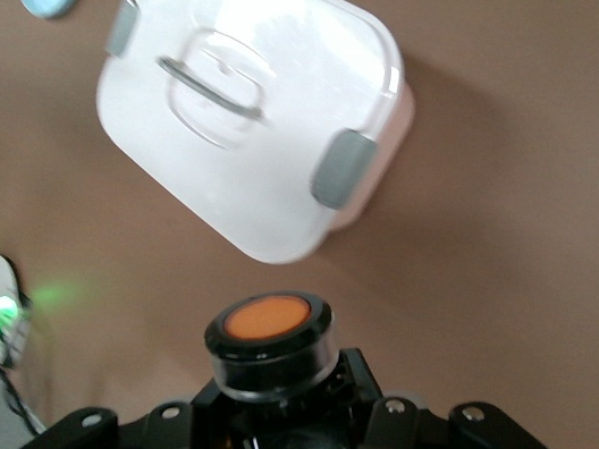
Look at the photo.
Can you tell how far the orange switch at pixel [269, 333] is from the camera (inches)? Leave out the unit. 4.7
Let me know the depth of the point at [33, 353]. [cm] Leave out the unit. 89.7
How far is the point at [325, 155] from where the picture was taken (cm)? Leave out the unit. 36.5
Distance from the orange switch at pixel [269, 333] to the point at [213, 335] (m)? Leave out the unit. 0.016
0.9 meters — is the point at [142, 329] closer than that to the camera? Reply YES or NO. YES.
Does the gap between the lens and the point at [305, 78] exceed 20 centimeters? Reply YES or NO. YES.
